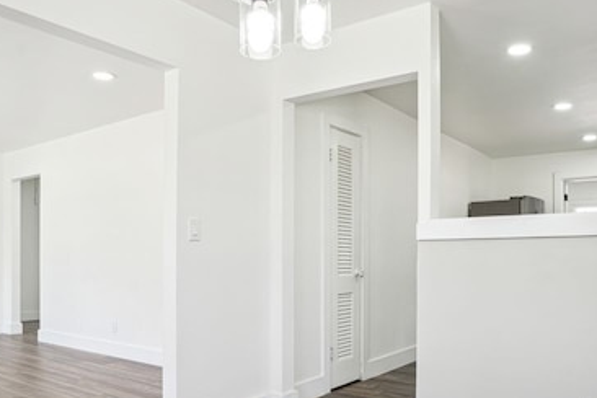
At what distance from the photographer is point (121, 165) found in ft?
18.7

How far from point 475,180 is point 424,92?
4.60 m

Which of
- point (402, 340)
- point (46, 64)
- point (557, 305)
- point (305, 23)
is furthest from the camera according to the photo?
point (402, 340)

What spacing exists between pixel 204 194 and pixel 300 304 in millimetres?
1130

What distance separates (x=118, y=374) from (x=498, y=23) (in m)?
4.18

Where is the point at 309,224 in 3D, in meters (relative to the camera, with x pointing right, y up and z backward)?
(0.08, -0.20, -3.87)

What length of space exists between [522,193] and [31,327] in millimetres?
7528

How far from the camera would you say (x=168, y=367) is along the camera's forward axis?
2.93 meters

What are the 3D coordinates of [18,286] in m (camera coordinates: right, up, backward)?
(-3.75, -1.19, -7.09)

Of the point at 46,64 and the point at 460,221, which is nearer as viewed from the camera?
the point at 460,221

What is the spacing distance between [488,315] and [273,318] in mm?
1444

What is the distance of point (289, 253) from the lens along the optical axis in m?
3.57

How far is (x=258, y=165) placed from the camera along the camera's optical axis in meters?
3.56

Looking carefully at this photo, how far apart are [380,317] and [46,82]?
3.48 m

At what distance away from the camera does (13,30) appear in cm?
339

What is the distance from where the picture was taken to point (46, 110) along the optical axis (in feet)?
17.3

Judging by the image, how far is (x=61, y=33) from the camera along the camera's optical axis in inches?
102

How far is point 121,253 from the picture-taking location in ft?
18.4

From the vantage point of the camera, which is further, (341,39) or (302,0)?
(341,39)

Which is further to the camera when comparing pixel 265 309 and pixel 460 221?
pixel 265 309

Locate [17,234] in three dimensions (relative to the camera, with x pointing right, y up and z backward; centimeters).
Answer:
(-377, -50, -715)

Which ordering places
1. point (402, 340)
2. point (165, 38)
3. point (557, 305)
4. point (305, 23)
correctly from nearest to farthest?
1. point (305, 23)
2. point (557, 305)
3. point (165, 38)
4. point (402, 340)

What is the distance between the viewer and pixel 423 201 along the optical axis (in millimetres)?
2961
